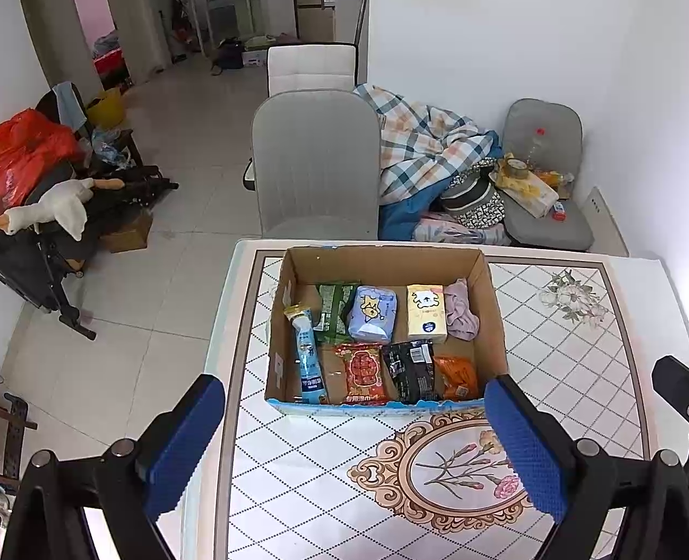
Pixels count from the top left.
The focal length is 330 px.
- Please give distance of the grey chair located at (315, 162) from the green pack located at (334, 307).
- 56.6 cm
- Of the cluttered grey seat located at (549, 230) and the blue tube located at (307, 352), which is a longer way from the camera?
- The cluttered grey seat
- Can you tell me whether the patterned table located at (567, 346) or the grey chair located at (315, 162) is closer to the camera?
- The patterned table
- Depth to the green pack located at (334, 307), please.
- 52.3 cm
- How much distance separates the camera from the cardboard box located at (492, 303)?
- 46.8 cm
- Looking at this photo, is the pink cloth located at (460, 311) or point (477, 118) farther from where the picture was taken?
- Point (477, 118)
